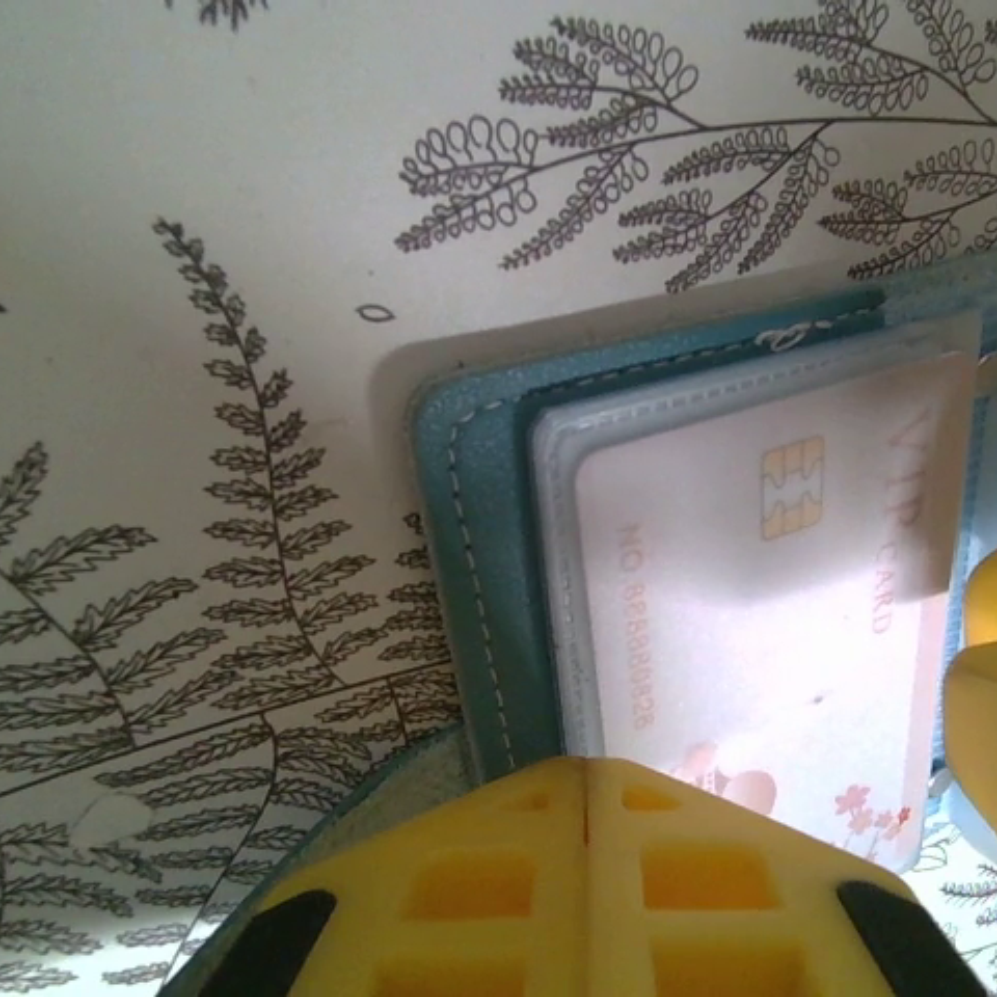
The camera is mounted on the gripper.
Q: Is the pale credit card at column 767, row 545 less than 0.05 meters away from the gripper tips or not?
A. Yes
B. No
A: A
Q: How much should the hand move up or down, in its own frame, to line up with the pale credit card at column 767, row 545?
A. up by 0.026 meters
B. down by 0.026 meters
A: A
